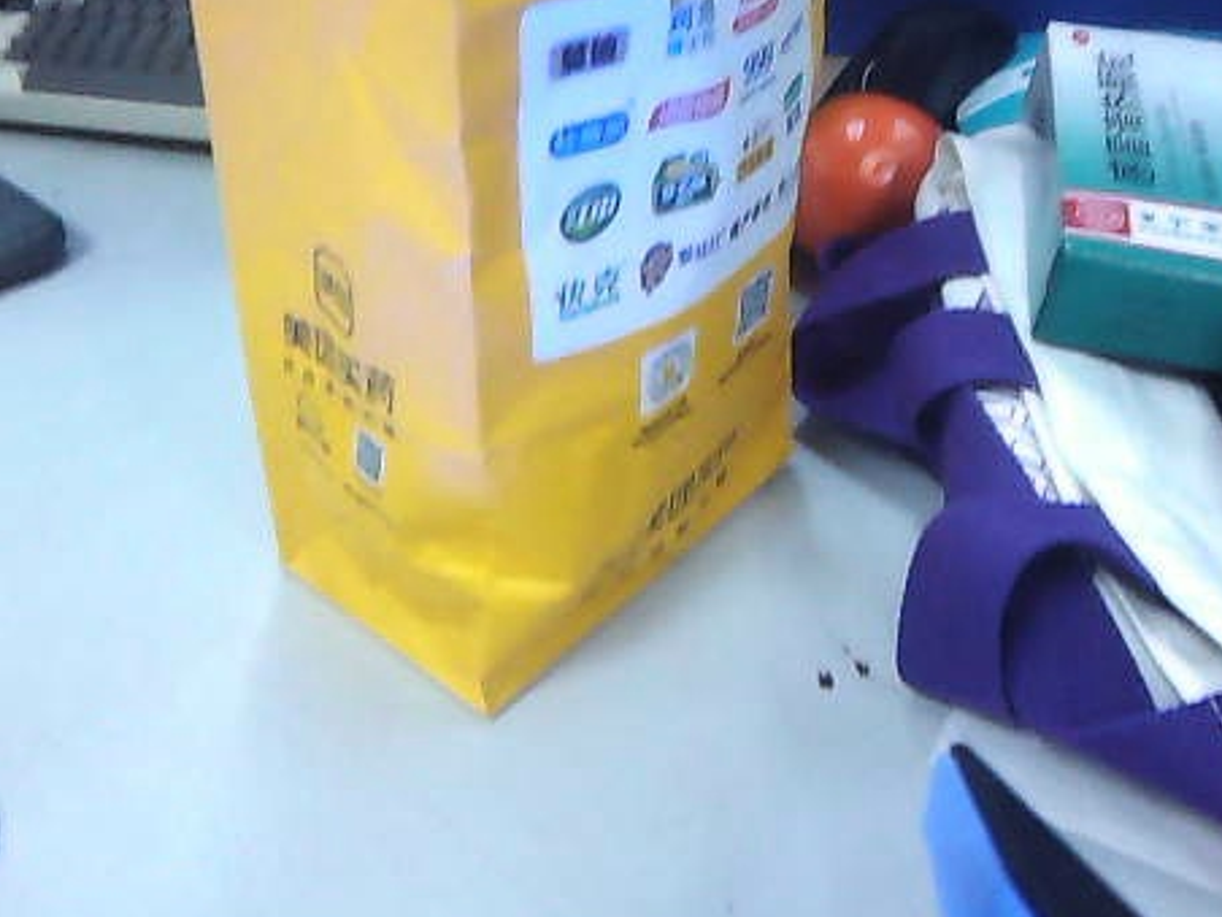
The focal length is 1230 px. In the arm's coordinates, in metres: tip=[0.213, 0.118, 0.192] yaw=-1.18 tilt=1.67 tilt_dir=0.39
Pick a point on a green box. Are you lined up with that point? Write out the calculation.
Green box: at (1220, 196)
Where the gripper would land if lowered straight down: below the picture
Gap right in the picture ≈ 0.195 m
Gap up in the picture ≈ 0.280 m
Picture right, in the arm's axes = (cos(yaw), sin(yaw)) = (cos(-1.18), sin(-1.18)) = (0.381, -0.925)
Picture up, in the arm's axes = (-sin(yaw), cos(yaw)) = (0.925, 0.381)
Move = gap right × picture right + gap up × picture up = 0.195 × (0.381, -0.925) + 0.280 × (0.925, 0.381) = (0.333, -0.074) m
Goal = tip + move = (0.213, 0.118) + (0.333, -0.074) = (0.546, 0.044) m
Distance to move = √(0.333² + (-0.074)²) = 0.341 m
Lined up (within 0.02 m)? 0.341 ≥ 0.02, so no
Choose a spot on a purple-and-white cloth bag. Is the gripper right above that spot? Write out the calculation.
Purple-and-white cloth bag: at (1074, 539)
Where the gripper would land if lowered straight down: below the picture
Gap right in the picture ≈ 0.123 m
Gap up in the picture ≈ 0.174 m
Picture right, in the arm's axes = (cos(yaw), sin(yaw)) = (cos(-1.18), sin(-1.18)) = (0.381, -0.925)
Picture up, in the arm's axes = (-sin(yaw), cos(yaw)) = (0.925, 0.381)
Move = gap right × picture right + gap up × picture up = 0.123 × (0.381, -0.925) + 0.174 × (0.925, 0.381) = (0.208, -0.047) m
Goal = tip + move = (0.213, 0.118) + (0.208, -0.047) = (0.421, 0.071) m
Distance to move = √(0.208² + (-0.047)²) = 0.213 m
Lined up (within 0.02 m)? 0.213 ≥ 0.02, so no
